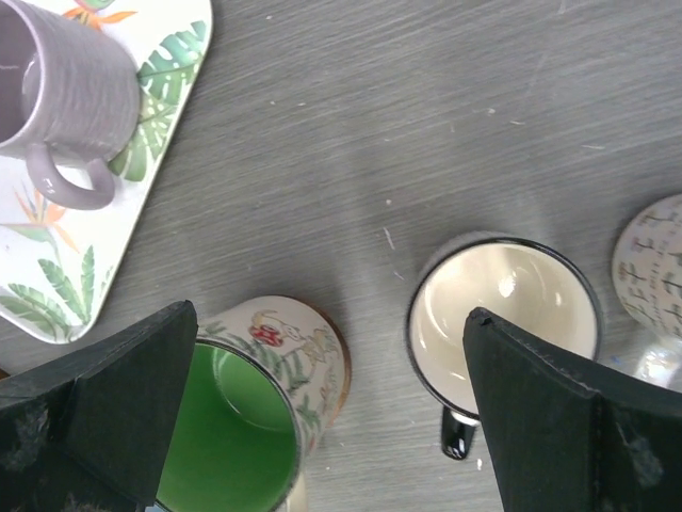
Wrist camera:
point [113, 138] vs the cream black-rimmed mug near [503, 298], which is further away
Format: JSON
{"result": "point [113, 138]"}
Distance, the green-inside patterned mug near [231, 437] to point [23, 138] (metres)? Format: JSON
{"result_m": 0.224}
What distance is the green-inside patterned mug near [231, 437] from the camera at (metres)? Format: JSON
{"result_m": 0.301}
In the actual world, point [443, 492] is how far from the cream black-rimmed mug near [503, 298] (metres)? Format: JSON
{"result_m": 0.173}
